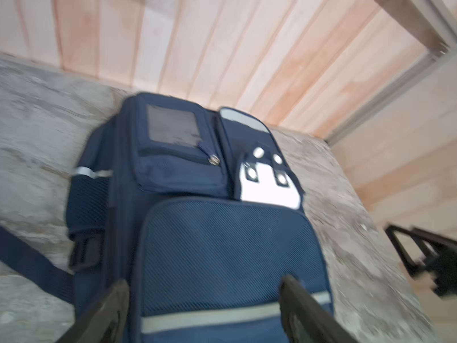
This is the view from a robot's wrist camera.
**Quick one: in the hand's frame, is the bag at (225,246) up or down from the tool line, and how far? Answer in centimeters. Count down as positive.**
6.4

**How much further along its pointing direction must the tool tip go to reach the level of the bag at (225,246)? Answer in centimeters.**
8.6

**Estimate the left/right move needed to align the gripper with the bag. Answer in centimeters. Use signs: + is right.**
2.4

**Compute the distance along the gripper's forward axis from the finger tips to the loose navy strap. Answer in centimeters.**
9.7

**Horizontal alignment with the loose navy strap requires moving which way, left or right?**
left

